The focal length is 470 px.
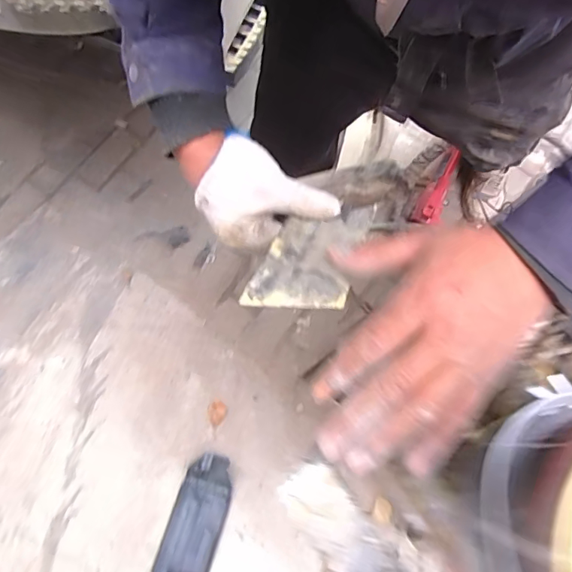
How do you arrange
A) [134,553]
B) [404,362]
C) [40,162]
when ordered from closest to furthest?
[404,362] < [134,553] < [40,162]

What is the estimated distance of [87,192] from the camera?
1356 mm

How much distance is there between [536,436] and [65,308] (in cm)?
120.8

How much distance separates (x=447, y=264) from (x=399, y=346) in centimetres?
6.0

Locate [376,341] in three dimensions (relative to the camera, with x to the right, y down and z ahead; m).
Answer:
(0.057, 0.034, 0.290)

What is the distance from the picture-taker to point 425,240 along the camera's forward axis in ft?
1.020

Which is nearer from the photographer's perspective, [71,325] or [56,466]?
[56,466]

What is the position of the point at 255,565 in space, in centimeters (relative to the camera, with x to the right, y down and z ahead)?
(-6.3, 61.4, 108.5)

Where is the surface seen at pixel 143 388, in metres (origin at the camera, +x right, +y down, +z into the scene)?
(-0.346, 0.250, 1.200)

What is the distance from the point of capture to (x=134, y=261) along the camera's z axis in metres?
1.302

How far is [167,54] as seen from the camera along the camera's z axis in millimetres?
388

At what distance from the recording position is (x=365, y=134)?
131.4 centimetres

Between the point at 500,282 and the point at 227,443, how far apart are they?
986 mm

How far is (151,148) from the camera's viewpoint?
1.378 metres

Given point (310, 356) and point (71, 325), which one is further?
point (71, 325)

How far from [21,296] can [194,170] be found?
3.443 feet

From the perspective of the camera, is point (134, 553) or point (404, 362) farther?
point (134, 553)

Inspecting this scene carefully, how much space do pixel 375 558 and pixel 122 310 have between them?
3.426 ft

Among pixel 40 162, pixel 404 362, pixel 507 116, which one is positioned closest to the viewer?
pixel 404 362

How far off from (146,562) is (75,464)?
268mm

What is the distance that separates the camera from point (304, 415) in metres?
1.197

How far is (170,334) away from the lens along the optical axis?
4.084ft

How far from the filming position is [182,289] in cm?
128.2
